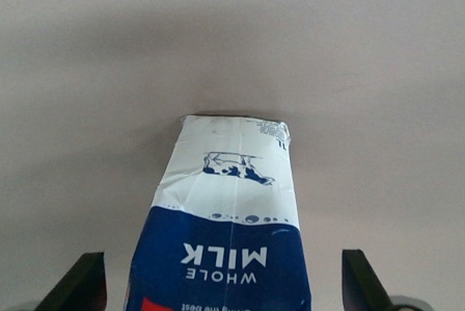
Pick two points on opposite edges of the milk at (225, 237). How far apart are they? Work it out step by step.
Real size ≈ 7.3 cm
Opposite edges: (139, 237), (300, 237)
Apparent size = 300 − 139 = 161 px
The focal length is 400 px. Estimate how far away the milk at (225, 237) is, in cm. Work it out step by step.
Distance from the camera = focal length × real size / apparent size = 400 × 7.3 / 161 = 18.1 cm
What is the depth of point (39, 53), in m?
0.265
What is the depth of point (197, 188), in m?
0.206
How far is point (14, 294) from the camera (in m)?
0.323
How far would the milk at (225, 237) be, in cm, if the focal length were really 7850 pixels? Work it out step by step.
Distance from the camera = focal length × real size / apparent size = 7850 × 7.3 / 161 = 355.9 cm
